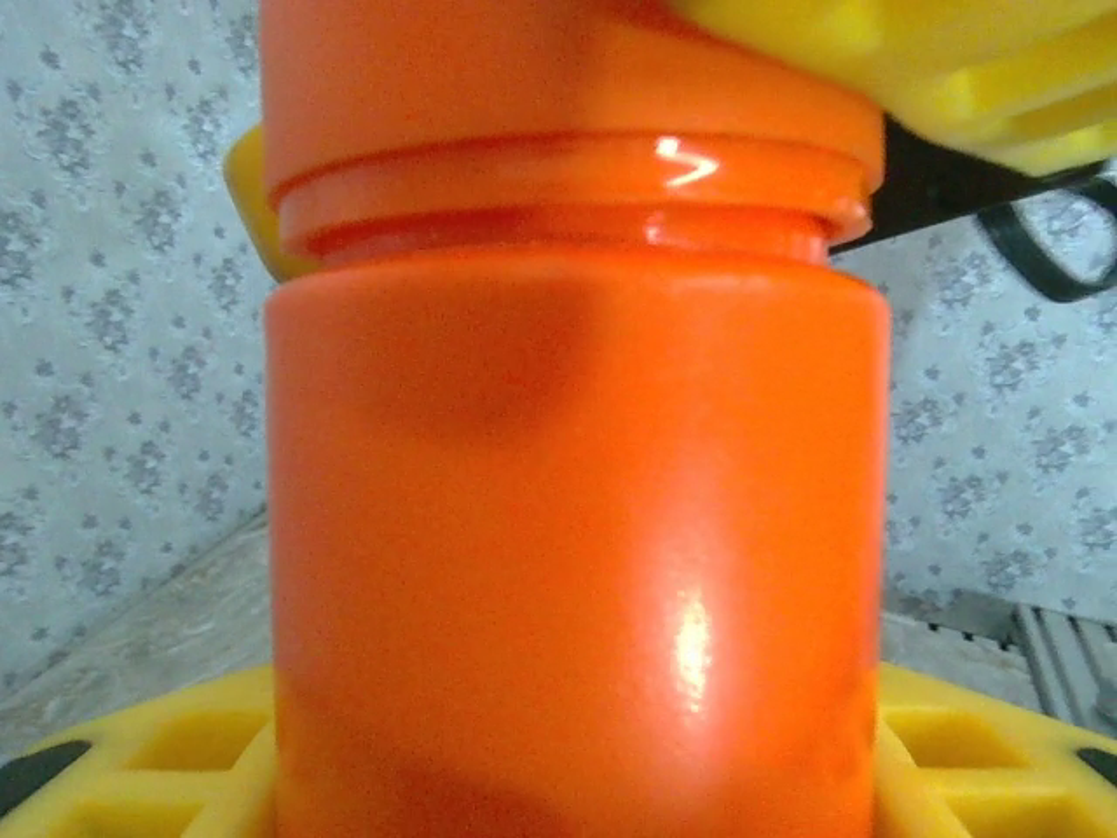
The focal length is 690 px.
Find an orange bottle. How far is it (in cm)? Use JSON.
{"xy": [576, 367], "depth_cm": 4.5}
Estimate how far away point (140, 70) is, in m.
0.499
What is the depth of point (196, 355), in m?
0.600
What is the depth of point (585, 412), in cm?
4.6
